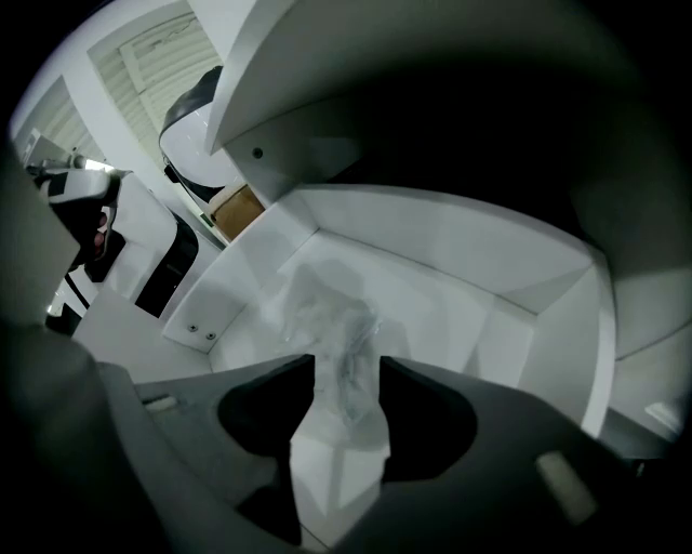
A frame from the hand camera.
[INFO] the point at column 297, row 127 depth estimate: 20.6 cm
[INFO] estimated depth of the point at column 228, row 365: 18.7 cm
[INFO] the point at column 244, row 236 depth estimate: 20.7 cm
[INFO] the point at column 451, row 314 to the point at column 348, row 219 straight line: 16.1 cm
[INFO] the point at column 348, row 219 camera range: 20.3 cm
